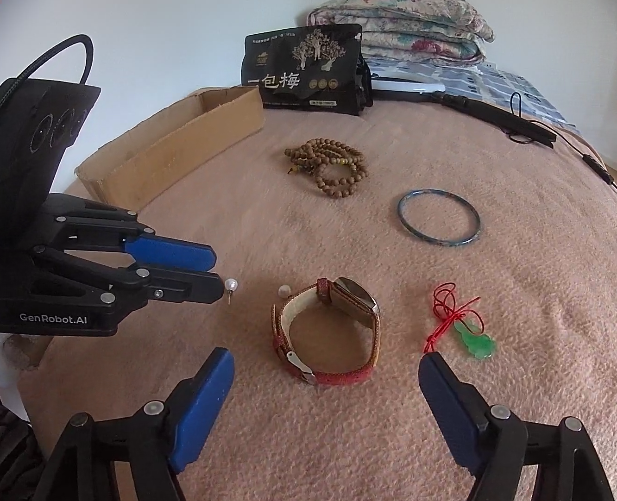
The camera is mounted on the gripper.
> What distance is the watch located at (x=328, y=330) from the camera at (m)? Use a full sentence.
The watch located at (x=328, y=330) lies at roughly 0.159 m from the camera.
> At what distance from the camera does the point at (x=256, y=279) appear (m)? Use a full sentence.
The estimated depth of the point at (x=256, y=279) from the camera is 0.192 m.
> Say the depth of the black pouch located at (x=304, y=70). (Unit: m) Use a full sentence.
The black pouch located at (x=304, y=70) has a depth from the camera of 0.407 m.
